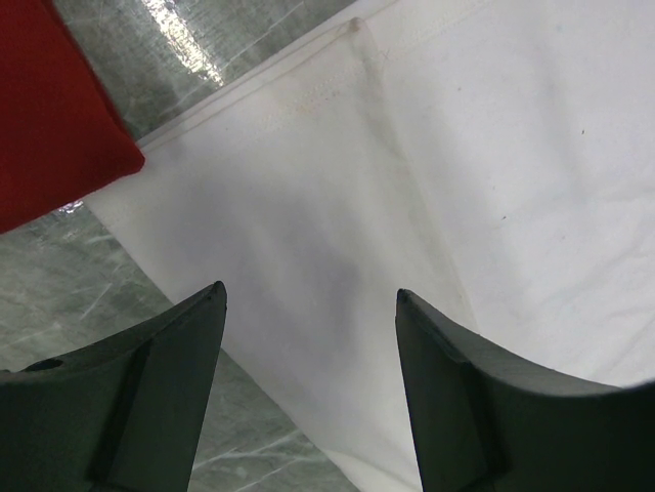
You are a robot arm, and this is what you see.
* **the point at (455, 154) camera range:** 20 cm
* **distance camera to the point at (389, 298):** 22 cm
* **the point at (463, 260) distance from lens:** 22 cm
